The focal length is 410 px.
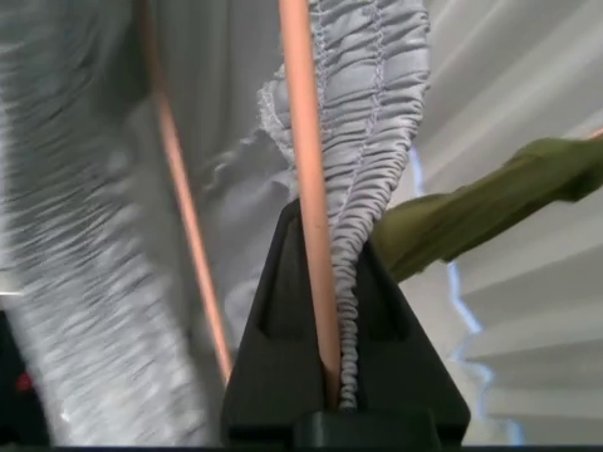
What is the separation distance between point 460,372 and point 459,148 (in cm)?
74.0

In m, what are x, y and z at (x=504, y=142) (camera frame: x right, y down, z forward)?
(0.596, -0.247, 1.219)

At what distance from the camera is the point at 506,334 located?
1.228 metres

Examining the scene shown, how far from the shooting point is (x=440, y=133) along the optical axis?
58.10 inches

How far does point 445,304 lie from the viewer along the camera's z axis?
143.6 centimetres

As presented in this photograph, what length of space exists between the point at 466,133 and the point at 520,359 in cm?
71.3

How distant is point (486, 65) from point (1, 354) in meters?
1.423

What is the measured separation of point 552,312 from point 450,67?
0.783m

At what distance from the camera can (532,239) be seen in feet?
3.873

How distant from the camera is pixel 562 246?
3.555 ft

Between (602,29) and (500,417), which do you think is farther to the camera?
(500,417)

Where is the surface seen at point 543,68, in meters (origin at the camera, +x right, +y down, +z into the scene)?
(0.632, -0.414, 1.082)

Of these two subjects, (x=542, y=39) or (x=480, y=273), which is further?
(x=480, y=273)

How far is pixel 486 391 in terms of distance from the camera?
133.4 centimetres

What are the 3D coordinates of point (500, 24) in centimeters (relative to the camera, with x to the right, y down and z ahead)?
(54.7, -55.7, 113.2)

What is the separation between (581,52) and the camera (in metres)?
0.987

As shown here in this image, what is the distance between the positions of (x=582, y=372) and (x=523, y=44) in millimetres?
877

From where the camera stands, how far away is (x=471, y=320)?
1.413 metres

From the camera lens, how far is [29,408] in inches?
27.80

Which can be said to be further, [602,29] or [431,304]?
[431,304]

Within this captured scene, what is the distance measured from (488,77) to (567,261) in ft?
1.920
